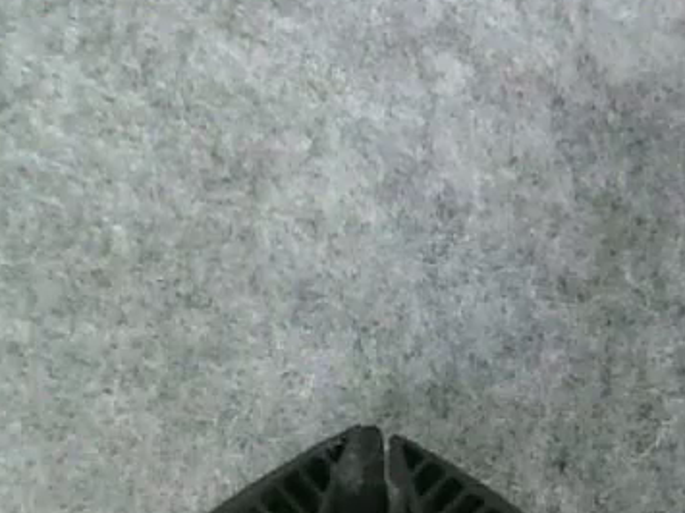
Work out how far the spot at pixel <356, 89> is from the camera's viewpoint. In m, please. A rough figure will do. Close to 0.16m.
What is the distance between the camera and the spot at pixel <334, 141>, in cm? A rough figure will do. Looks like 16cm.
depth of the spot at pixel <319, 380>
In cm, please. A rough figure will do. Approximately 15cm.
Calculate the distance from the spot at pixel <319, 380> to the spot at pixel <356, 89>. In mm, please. 53mm
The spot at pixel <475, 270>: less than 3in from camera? no
